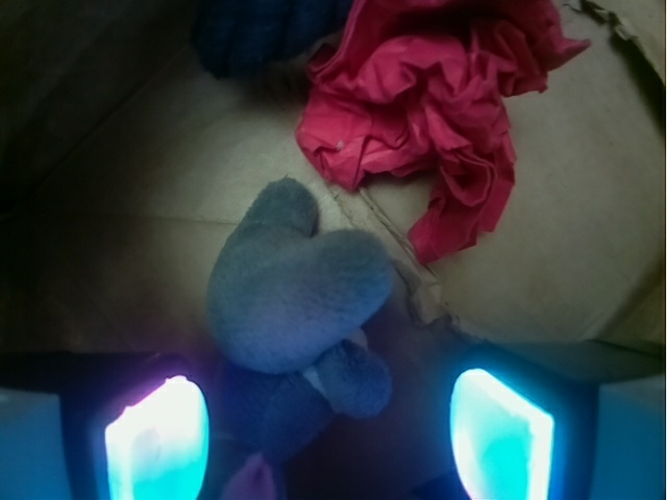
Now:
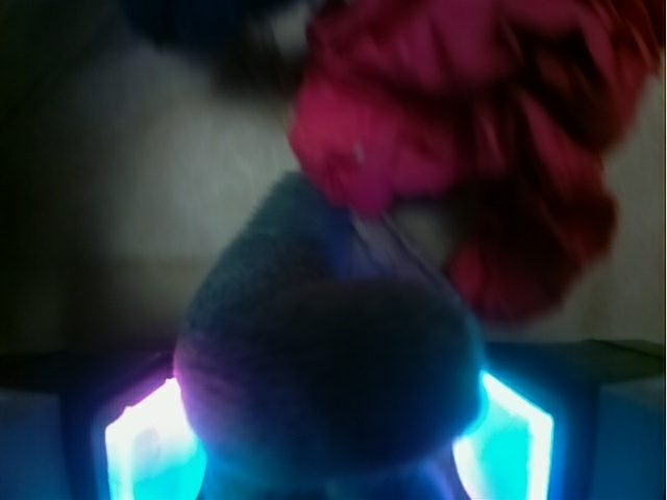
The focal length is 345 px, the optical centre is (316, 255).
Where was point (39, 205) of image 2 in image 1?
[122, 180]
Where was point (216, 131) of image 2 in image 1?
[249, 133]
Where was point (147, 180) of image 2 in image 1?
[200, 166]
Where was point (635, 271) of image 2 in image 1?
[579, 251]
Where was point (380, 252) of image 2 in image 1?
[361, 220]
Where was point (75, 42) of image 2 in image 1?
[155, 68]
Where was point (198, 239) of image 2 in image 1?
[233, 208]
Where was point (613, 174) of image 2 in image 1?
[554, 171]
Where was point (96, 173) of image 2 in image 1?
[165, 159]
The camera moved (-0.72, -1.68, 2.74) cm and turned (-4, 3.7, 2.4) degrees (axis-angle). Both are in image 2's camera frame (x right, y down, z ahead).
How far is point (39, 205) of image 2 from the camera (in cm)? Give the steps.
In image 1: (122, 180)
Lens distortion: too large to triangulate
Depth: about 7.1 cm
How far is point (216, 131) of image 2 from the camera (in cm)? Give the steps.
In image 1: (249, 133)
Lens distortion: small
Corrected for the turn = (249, 133) rotated by (4, -3.7, -2.4) degrees = (218, 107)
Parallax in y = 107 - 131 = -24 px
Pixels from centre = 107 - 255 = -148 px
Depth = (focal length * move down - pixels from centre * move ahead) / parallax = (345 * (-1.68) - (-148) * 2.74) / (-24) = (-579.6 - (-405.52)) / (-24) = -174.08 / (-24) = 7.3 cm
